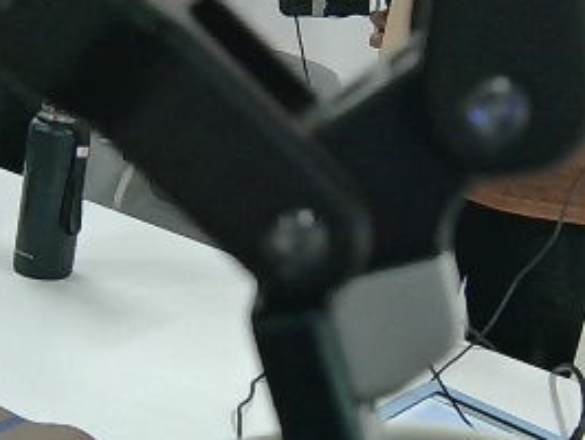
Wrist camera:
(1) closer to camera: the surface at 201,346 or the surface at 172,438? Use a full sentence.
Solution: The nearer to the camera, of the surface at 201,346 and the surface at 172,438, is the surface at 172,438.
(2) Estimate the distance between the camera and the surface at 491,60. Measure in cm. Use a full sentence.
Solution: Looking through the camera, the surface at 491,60 is about 10 centimetres away.
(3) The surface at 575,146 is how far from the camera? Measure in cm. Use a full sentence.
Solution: From where the picture was taken, the surface at 575,146 is about 10 centimetres away.
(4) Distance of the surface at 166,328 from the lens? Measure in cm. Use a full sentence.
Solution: The surface at 166,328 is at a depth of 112 centimetres.
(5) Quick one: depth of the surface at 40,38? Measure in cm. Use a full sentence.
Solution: Along the camera's viewing axis, the surface at 40,38 is 9 centimetres out.
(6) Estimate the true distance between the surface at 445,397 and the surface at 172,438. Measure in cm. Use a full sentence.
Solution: The estimated distance from the surface at 172,438 to the surface at 445,397 is 29 centimetres.
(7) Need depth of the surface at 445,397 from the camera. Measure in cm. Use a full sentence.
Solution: The surface at 445,397 sits 103 centimetres from the camera.
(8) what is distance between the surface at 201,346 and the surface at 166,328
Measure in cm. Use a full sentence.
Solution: Measured point to point, the surface at 201,346 and the surface at 166,328 are 5 centimetres apart.
